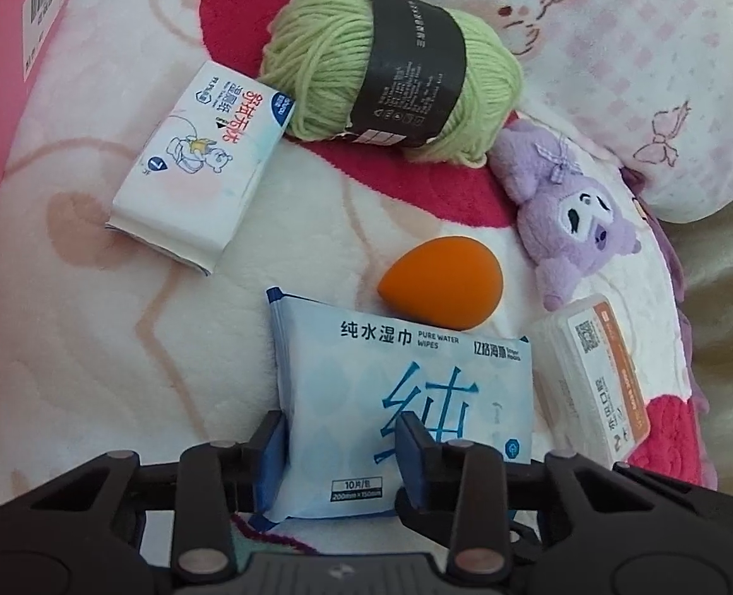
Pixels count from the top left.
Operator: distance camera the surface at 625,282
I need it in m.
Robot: Its depth is about 0.308 m.
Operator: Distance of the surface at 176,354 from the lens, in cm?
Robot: I'd say 14.6 cm.
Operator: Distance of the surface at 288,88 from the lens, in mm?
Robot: That's 173 mm.
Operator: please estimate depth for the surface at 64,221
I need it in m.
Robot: About 0.138 m from the camera.
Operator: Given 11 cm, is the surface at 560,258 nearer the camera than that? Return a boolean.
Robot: False
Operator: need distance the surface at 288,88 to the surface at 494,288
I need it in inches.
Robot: Around 4.5 in, point to point.
